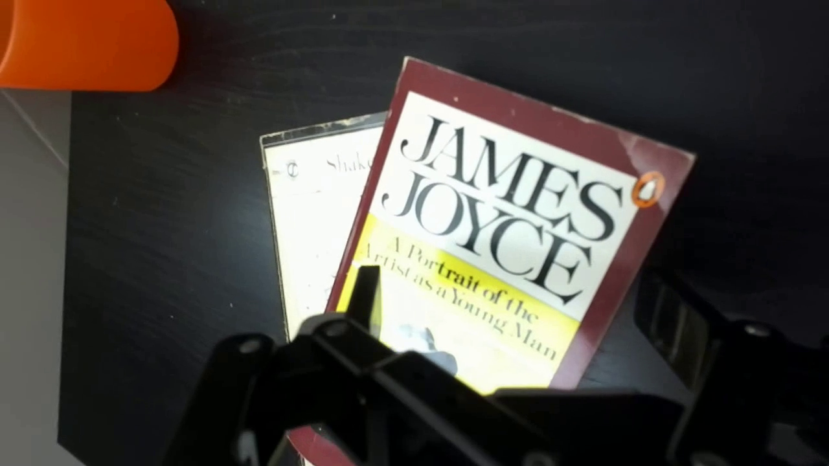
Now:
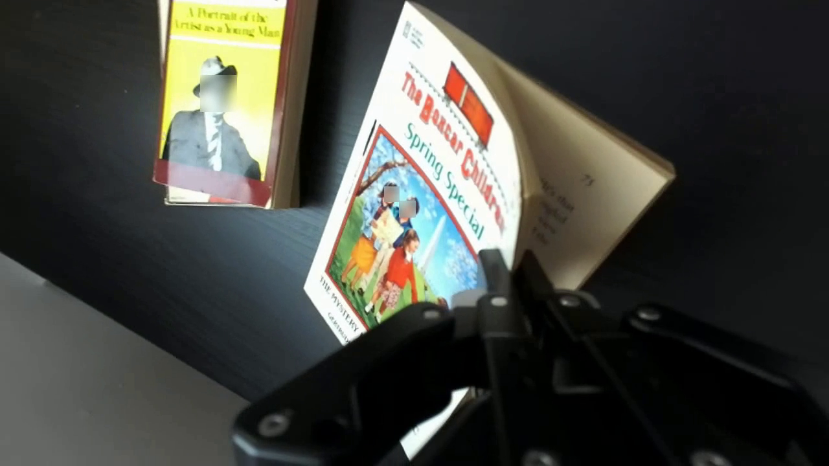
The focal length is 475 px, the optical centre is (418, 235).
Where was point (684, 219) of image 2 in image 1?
out of view
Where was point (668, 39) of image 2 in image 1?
out of view
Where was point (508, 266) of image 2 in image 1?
moved
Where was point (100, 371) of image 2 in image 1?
out of view
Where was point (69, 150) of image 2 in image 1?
[164, 368]
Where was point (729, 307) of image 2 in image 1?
out of view
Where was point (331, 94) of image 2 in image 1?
hidden
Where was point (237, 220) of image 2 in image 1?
out of view
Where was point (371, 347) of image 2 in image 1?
on the gripper
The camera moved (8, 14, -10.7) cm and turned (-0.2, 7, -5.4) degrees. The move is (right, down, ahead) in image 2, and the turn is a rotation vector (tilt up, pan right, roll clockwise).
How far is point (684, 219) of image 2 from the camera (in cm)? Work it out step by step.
In image 1: out of view, so can't triangulate
Depth by eye ≈ 24.5 cm
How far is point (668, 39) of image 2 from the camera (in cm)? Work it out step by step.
In image 1: out of view, so can't triangulate
Depth by eye ≈ 24.1 cm
